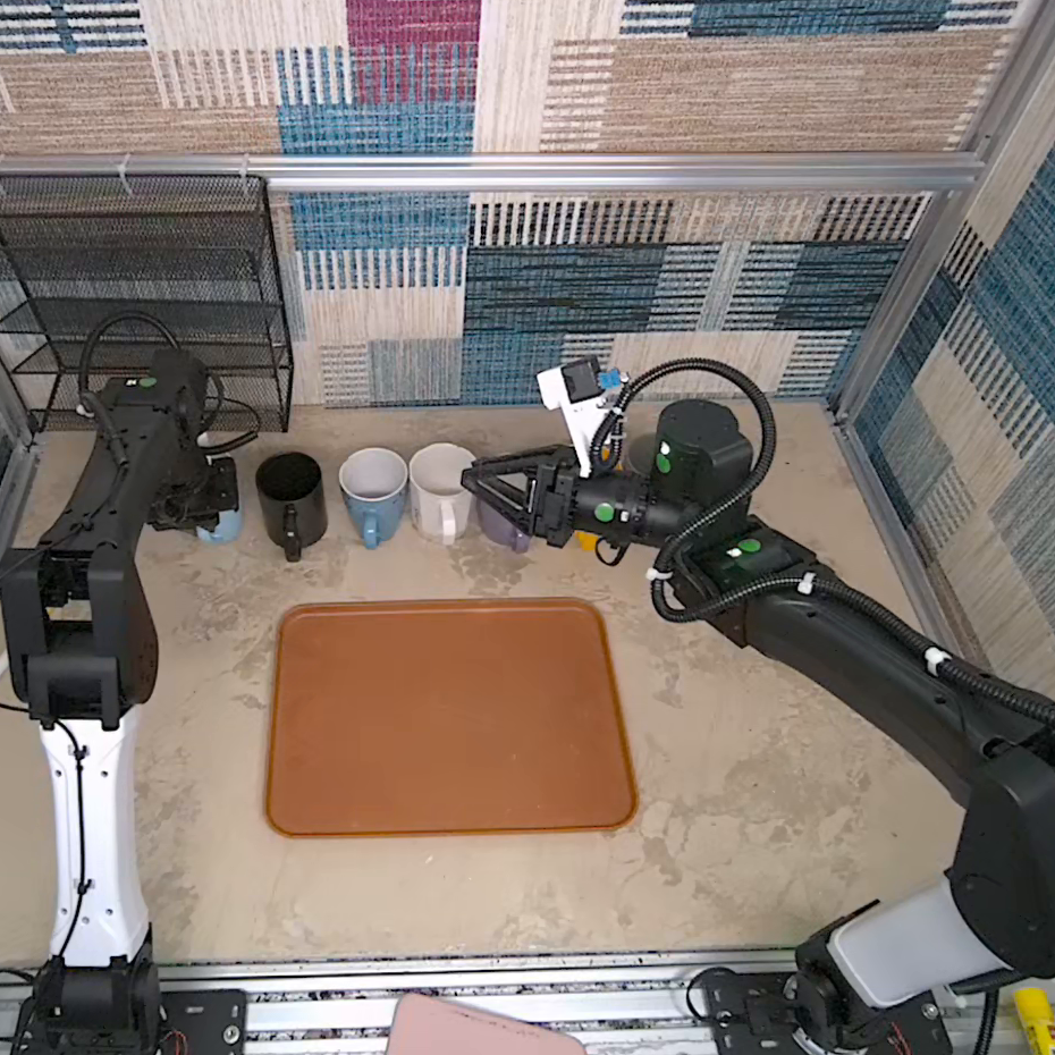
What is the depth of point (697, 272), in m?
1.115
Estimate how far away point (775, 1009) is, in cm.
75.2
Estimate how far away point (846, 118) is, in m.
0.947
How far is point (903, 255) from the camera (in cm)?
108.3
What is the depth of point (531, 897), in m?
0.826
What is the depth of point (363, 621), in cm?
102.1
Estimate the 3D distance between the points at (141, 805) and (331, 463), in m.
0.434
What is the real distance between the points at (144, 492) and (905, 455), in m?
0.986
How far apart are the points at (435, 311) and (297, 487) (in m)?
0.314
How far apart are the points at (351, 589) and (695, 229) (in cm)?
61.5
